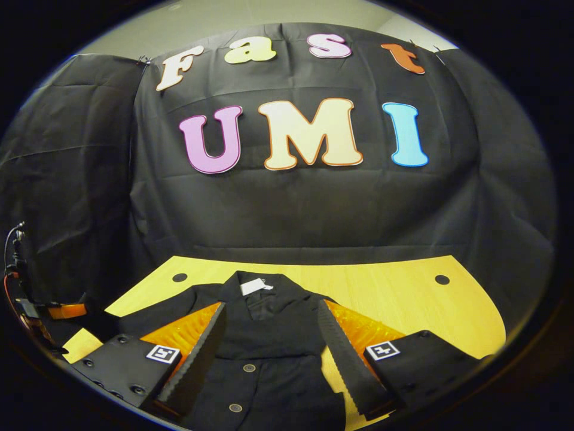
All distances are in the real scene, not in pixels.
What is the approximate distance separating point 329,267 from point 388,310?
263 millimetres

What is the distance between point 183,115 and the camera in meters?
0.700

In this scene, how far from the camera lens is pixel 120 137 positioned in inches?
25.52

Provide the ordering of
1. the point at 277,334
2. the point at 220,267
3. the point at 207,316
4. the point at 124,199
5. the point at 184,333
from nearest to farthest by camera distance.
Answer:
the point at 184,333 → the point at 207,316 → the point at 277,334 → the point at 220,267 → the point at 124,199

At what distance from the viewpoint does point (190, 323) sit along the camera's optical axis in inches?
3.73

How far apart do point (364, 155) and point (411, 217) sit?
0.341 meters

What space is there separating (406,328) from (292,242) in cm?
58.6

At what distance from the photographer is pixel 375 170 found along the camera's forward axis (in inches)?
26.26

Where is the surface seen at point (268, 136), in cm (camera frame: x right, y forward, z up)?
(-6.1, 69.2, 34.3)

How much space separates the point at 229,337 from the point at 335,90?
928 mm

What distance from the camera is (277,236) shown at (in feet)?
2.654

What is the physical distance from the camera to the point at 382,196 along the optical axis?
696 mm

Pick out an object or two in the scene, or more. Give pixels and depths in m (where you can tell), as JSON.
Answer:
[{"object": "table", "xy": [397, 293], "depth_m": 0.420}, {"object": "sleeve", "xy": [98, 320]}]

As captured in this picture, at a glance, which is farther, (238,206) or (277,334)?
(238,206)

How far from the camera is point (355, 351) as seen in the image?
71 millimetres

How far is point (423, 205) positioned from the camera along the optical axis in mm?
678

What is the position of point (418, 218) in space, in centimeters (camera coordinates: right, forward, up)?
(56.1, 70.2, 0.1)
